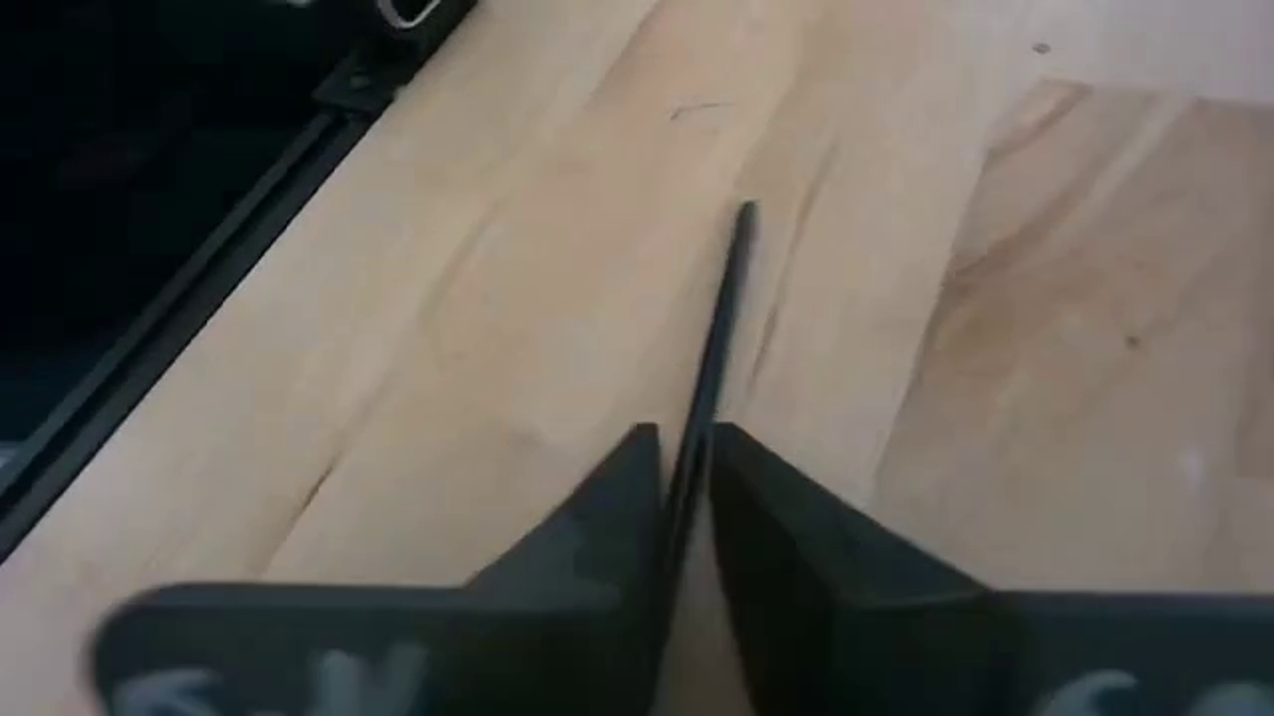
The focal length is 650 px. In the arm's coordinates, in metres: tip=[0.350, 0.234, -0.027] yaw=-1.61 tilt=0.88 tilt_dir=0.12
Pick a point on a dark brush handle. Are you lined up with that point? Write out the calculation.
Dark brush handle: pixel (695, 422)
Going straight down, the gripper lands at: (694, 472)
Error right in the picture ≈ 0.003 m
Error up in the picture ≈ 0.000 m
Picture right, in the arm's axes = (cos(yaw), sin(yaw)) = (cos(-1.61), sin(-1.61)) = (-0.039, -0.999)
Picture up, in the arm's axes = (-sin(yaw), cos(yaw)) = (0.999, -0.039)
Move = error right × picture right + error up × picture up = 0.003 × (-0.039, -0.999) + 0.000 × (0.999, -0.039) = (0.000, -0.003) m
Target = tip + move = (0.350, 0.234) + (0.000, -0.003) = (0.350, 0.231) m
Distance to move = √(0.000² + (-0.003)²) = 0.003 m
Lined up (within 0.02 m)? 0.003 < 0.02, so yes
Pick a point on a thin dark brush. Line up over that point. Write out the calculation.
Thin dark brush: pixel (719, 317)
Going straight down, the gripper lands at: (694, 472)
Error right in the picture ≈ 0.007 m
Error up in the picture ≈ 0.015 m
Picture right, in the arm's axes = (cos(yaw), sin(yaw)) = (cos(-1.61), sin(-1.61)) = (-0.039, -0.999)
Picture up, in the arm's axes = (-sin(yaw), cos(yaw)) = (0.999, -0.039)
Move = error right × picture right + error up × picture up = 0.007 × (-0.039, -0.999) + 0.015 × (0.999, -0.039) = (0.015, -0.008) m
Target = tip + move = (0.350, 0.234) + (0.015, -0.008) = (0.365, 0.226) m
Distance to move = √(0.015² + (-0.008)²) = 0.017 m
Already lined up (within 0.02 m)? 0.017 < 0.02, so yes
